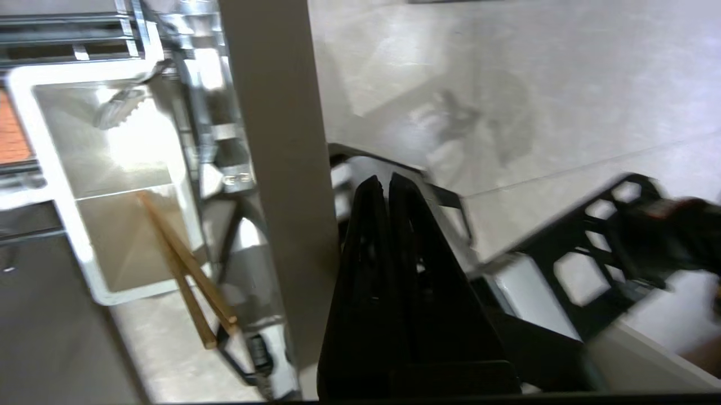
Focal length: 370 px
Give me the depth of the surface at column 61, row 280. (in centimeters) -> 57.6 cm
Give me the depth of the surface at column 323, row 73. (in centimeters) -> 85.8 cm
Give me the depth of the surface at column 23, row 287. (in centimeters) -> 49.8 cm
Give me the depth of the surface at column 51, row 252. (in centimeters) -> 56.0 cm
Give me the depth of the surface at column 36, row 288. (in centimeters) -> 52.2 cm
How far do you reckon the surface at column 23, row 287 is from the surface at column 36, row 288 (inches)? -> 1.0 in
